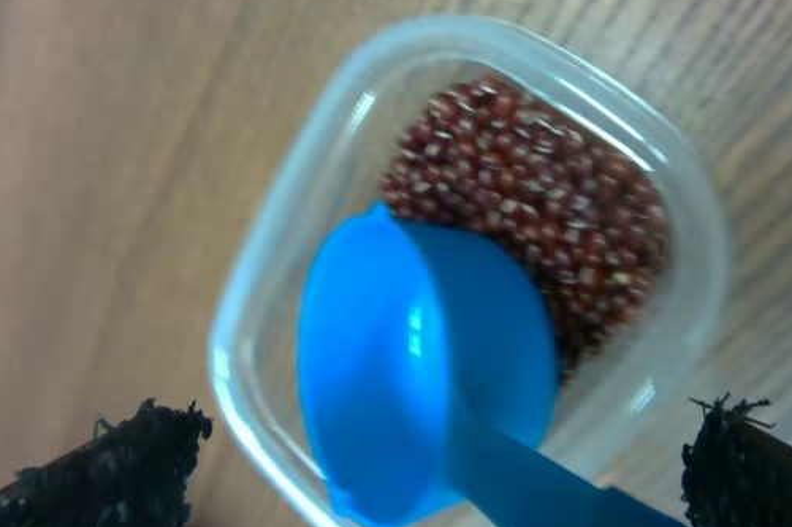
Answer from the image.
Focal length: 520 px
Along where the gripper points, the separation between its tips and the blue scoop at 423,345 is 3.2in.
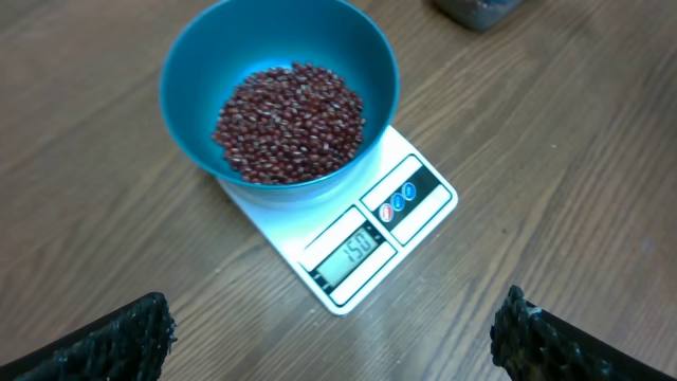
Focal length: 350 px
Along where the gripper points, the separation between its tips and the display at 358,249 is 6.6in.
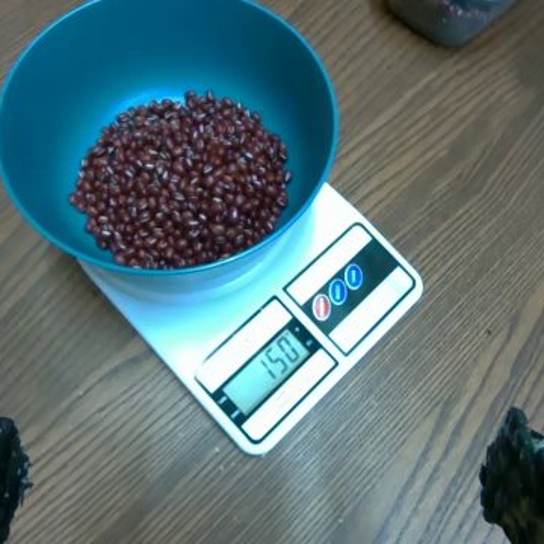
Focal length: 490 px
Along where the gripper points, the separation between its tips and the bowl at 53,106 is 8.3in.
